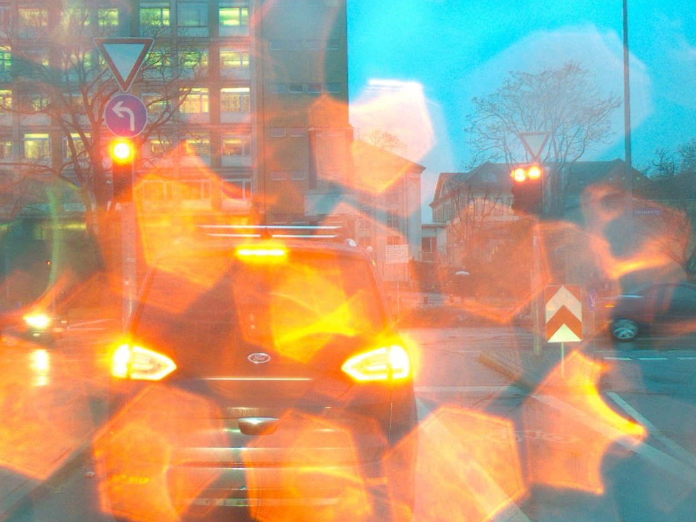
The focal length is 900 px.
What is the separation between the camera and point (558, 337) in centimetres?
1251

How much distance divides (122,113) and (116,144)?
1.39 ft

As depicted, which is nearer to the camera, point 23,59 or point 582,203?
point 23,59

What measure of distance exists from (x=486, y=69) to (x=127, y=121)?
6456mm

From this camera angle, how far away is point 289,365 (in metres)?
4.71

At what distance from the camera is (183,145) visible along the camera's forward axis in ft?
41.7

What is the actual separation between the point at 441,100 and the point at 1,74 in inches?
291

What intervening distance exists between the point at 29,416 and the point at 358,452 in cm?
547

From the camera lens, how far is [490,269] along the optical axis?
1266 centimetres

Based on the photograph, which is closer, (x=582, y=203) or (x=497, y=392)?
(x=497, y=392)

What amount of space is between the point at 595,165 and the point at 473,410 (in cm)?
521

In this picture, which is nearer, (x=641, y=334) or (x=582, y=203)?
(x=641, y=334)

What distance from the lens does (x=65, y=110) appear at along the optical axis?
12.3 meters

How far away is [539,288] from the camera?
12.6m

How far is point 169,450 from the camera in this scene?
183 inches

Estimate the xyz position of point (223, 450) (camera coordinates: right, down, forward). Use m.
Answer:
(-0.64, 0.93, 4.62)

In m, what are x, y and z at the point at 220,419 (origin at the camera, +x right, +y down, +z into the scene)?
(-0.66, 0.78, 4.62)

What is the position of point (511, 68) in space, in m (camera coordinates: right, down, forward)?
(2.80, -3.15, 15.56)

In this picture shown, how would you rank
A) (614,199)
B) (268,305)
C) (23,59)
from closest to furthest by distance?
(268,305) → (23,59) → (614,199)

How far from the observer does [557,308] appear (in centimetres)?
1252

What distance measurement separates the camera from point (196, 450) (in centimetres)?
461

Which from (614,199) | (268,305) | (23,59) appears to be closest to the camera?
(268,305)

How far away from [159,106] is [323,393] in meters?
8.71
